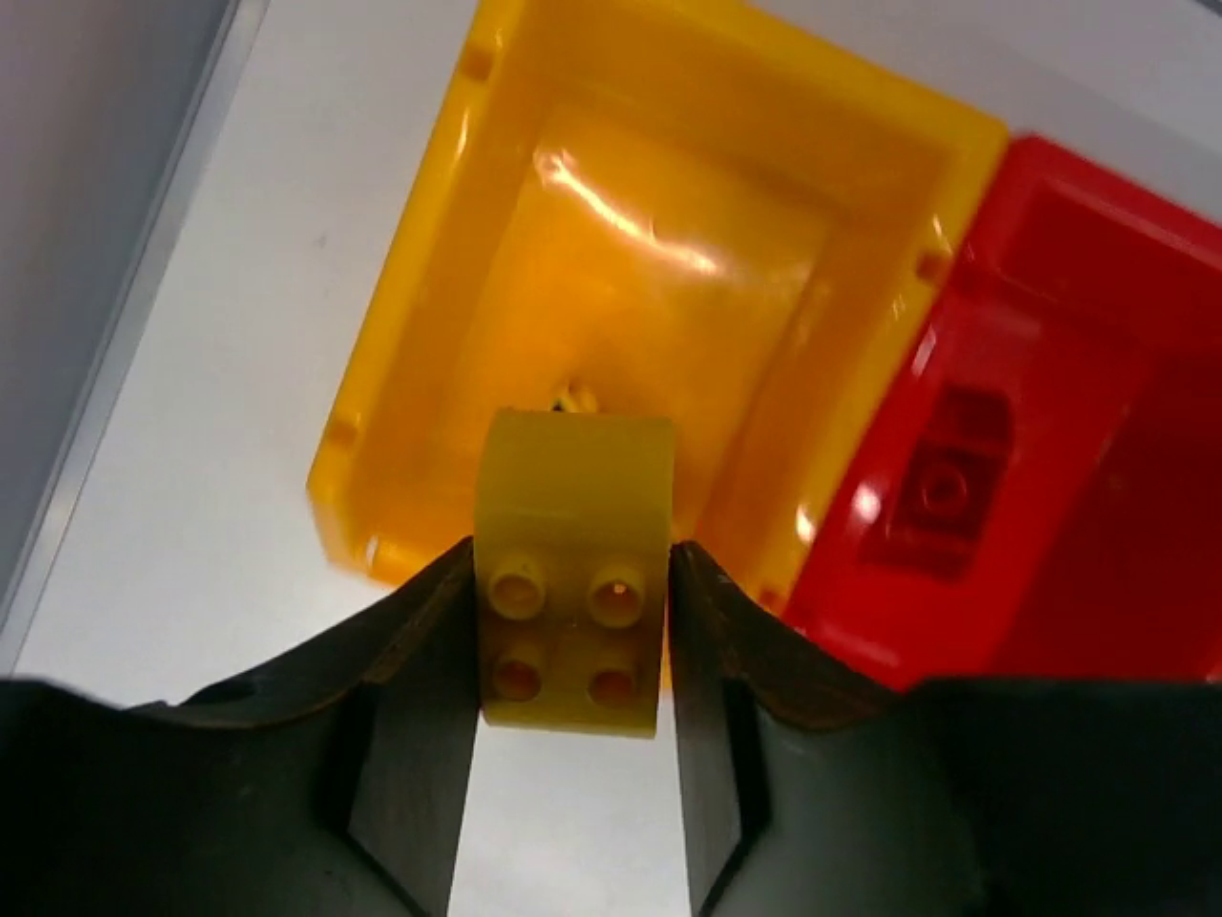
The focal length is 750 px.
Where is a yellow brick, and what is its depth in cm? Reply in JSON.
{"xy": [573, 478], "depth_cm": 12.2}
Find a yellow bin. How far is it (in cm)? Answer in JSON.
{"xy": [440, 287], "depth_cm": 19.1}
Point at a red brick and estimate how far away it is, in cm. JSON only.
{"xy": [946, 488], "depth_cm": 23.4}
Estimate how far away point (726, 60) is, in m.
0.173
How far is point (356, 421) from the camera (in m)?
0.181
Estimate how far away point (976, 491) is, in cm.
23.3
